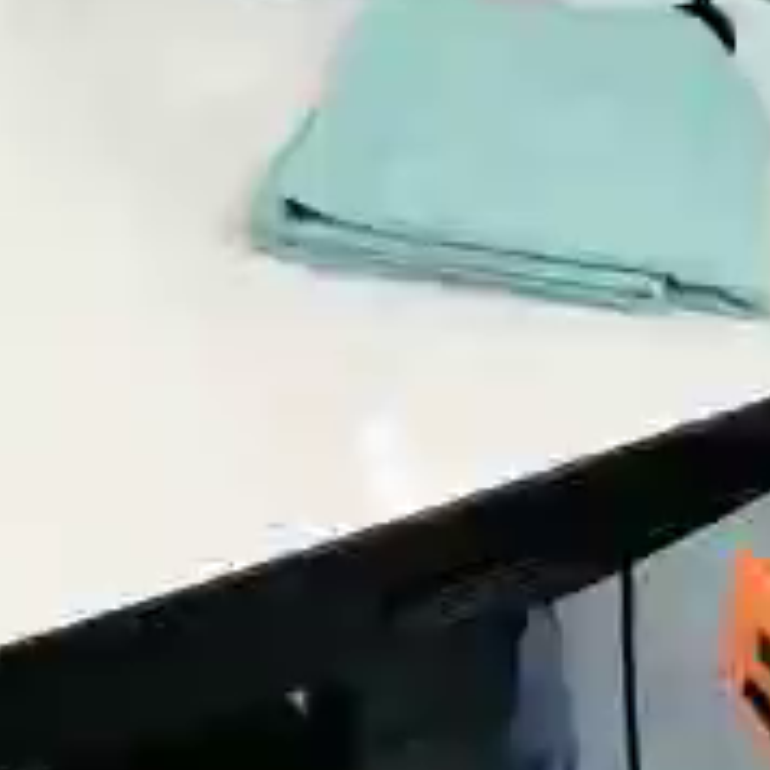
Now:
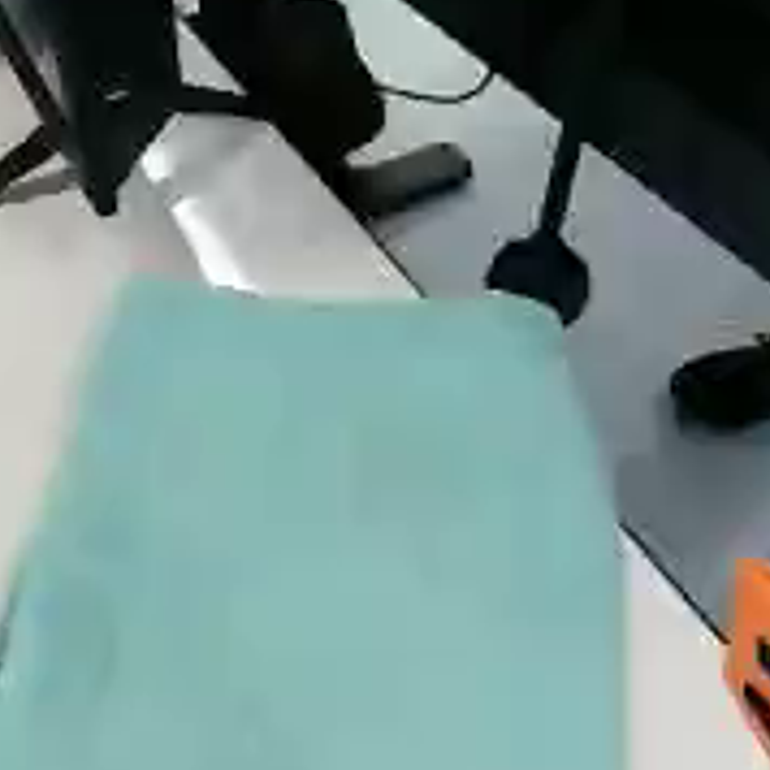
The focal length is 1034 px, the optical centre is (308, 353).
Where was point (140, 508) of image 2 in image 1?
[397, 82]
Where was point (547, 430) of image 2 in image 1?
[707, 70]
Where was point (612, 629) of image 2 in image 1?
[760, 161]
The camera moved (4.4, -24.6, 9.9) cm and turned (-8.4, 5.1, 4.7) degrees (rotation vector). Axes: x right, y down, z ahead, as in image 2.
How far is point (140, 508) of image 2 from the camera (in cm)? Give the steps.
Match in image 1: (397, 82)
Lens distortion: small
Without the rotation = (397, 82) rotated by (8.4, -5.1, -4.7) degrees = (277, -90)
Disparity in y = -90 - 508 = -598 px
Pixels from centre = -90 - 353 = -443 px
Depth = (focal length * move down - pixels from centre * move ahead) / disparity = (1034 * (-24.6) - (-443) * 9.9) / (-598) = (-25436.4 - (-4385.7)) / (-598) = -21050.7 / (-598) = 35.2 cm
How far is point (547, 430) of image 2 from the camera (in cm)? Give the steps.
Match in image 1: (707, 70)
Lens distortion: small
Without the rotation = (707, 70) rotated by (8.4, -5.1, -4.7) degrees = (592, -119)
Disparity in y = -119 - 430 = -549 px
Pixels from centre = -119 - 353 = -472 px
Depth = (focal length * move down - pixels from centre * move ahead) / disparity = (1034 * (-24.6) - (-472) * 9.9) / (-549) = (-25436.4 - (-4672.8)) / (-549) = -20763.6 / (-549) = 37.8 cm
